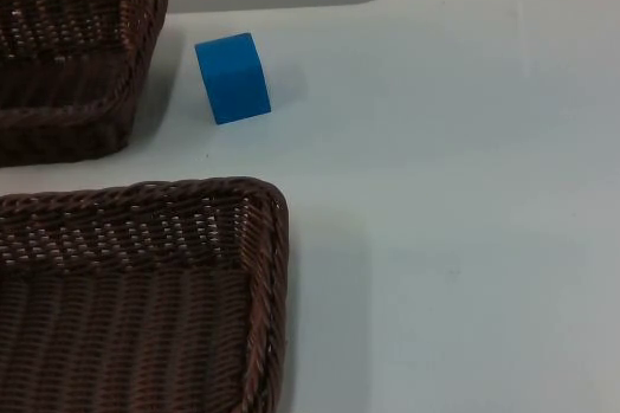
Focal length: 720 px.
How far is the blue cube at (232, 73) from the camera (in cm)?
58.7
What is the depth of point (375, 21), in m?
0.696
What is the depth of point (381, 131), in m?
0.594
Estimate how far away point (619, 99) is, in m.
0.589
